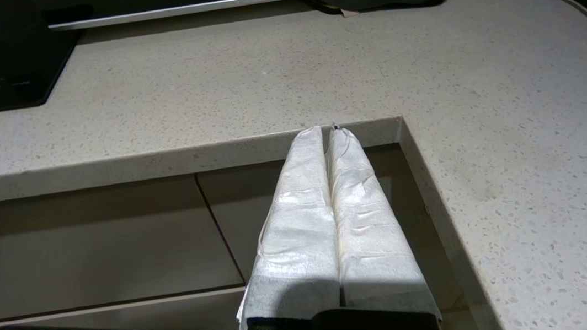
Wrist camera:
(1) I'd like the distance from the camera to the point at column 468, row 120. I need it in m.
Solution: 0.321 m
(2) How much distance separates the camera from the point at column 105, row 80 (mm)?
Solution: 430 mm
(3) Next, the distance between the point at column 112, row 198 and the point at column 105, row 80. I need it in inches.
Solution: 6.1 in
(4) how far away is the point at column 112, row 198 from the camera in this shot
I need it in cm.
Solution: 37.7 cm
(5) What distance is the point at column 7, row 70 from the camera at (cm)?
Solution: 45.3 cm
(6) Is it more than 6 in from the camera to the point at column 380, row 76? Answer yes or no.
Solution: yes
